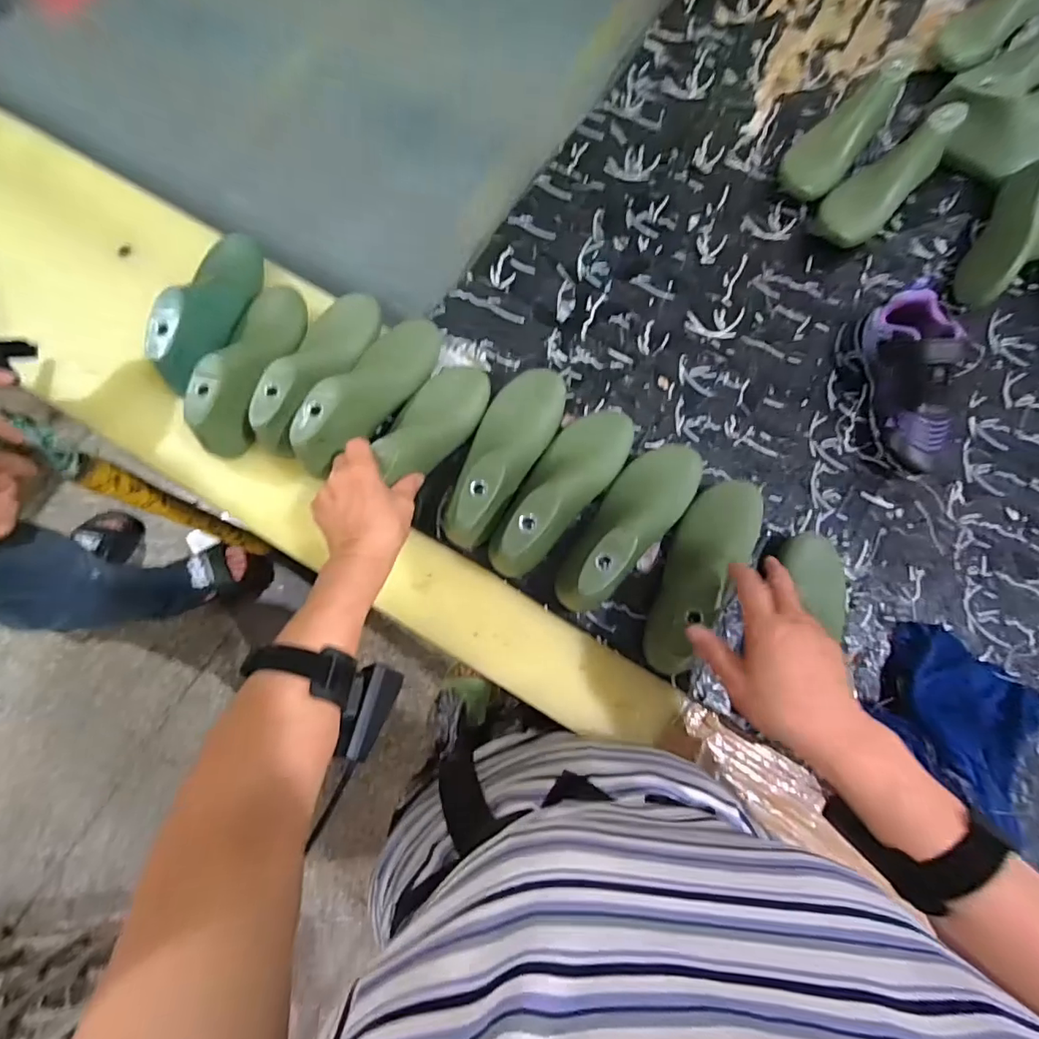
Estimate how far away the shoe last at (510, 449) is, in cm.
52.6
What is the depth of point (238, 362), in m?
0.528
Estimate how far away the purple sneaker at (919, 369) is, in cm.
55.8
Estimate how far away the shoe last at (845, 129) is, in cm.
64.9
